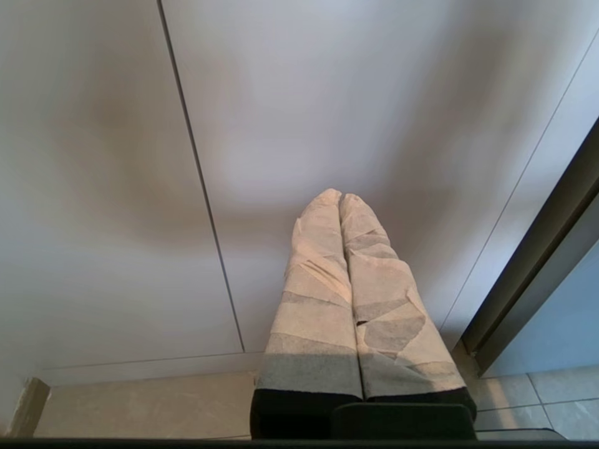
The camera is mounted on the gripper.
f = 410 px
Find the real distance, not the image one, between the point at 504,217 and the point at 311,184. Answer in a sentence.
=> The vector from the point at 504,217 to the point at 311,184 has a length of 0.343 m.
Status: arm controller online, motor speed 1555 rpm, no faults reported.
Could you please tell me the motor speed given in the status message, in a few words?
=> 1555 rpm
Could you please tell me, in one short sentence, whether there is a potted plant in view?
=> No, there is no potted plant in view.
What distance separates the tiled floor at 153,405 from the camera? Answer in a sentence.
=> The z-distance from the camera to the tiled floor at 153,405 is 0.966 m.
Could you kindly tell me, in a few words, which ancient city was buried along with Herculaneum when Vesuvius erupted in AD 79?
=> Pompeii
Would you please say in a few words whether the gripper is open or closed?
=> It is closed.
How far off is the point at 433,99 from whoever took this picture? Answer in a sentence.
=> From the viewpoint of this photo, the point at 433,99 is 0.469 m away.
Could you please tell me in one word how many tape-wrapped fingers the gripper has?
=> Two
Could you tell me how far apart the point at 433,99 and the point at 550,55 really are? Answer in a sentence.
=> In the real scene, the point at 433,99 and the point at 550,55 are separated by 0.133 m, point to point.
